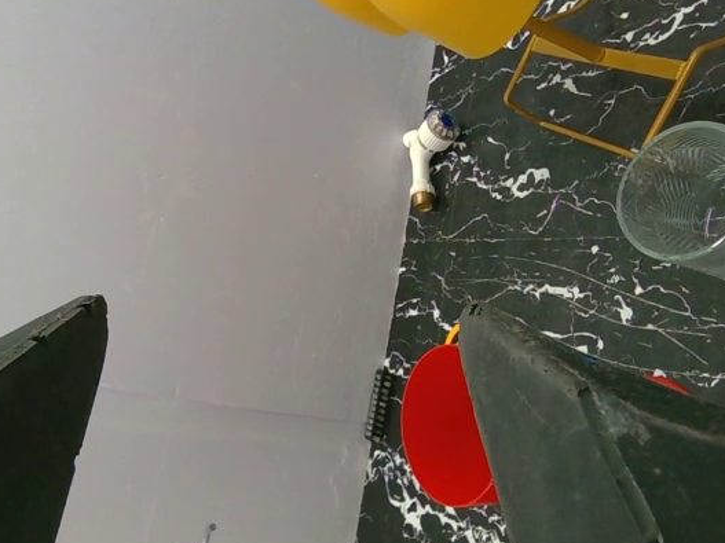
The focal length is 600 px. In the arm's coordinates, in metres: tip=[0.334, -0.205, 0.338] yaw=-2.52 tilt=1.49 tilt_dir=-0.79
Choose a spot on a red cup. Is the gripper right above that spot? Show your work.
Red cup: pixel (438, 425)
Where the gripper would land: right of the image
Offset right in the image ≈ -0.158 m
Offset up in the image ≈ 0.018 m
Image right, in the arm's axes = (cos(yaw), sin(yaw)) = (cos(-2.52), sin(-2.52)) = (-0.813, -0.582)
Image up, in the arm's axes = (-sin(yaw), cos(yaw)) = (0.582, -0.813)
Move = offset right × image right + offset up × image up = -0.158 × (-0.813, -0.582) + 0.018 × (0.582, -0.813) = (0.139, 0.077) m
Target = tip + move = (0.334, -0.205) + (0.139, 0.077) = (0.473, -0.128) m
Length of the move = √(0.139² + 0.077²) = 0.159 m
Lined up (within 0.02 m)? 0.159 ≥ 0.02, so no
